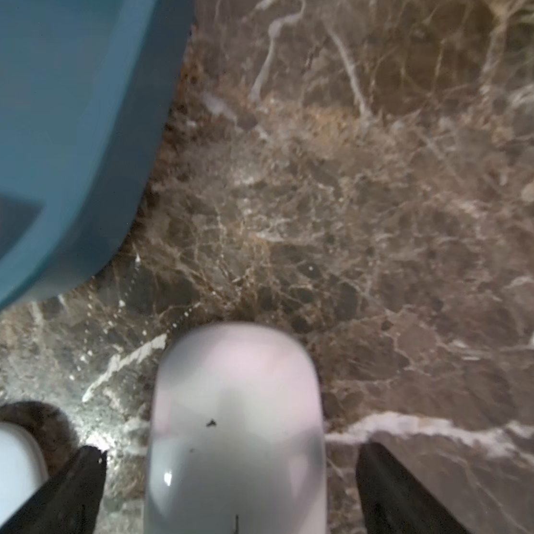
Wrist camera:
Q1. How far does the camera sit from the pale mouse at (237, 440)? Say it as you would aloud.
A1. Ten centimetres.

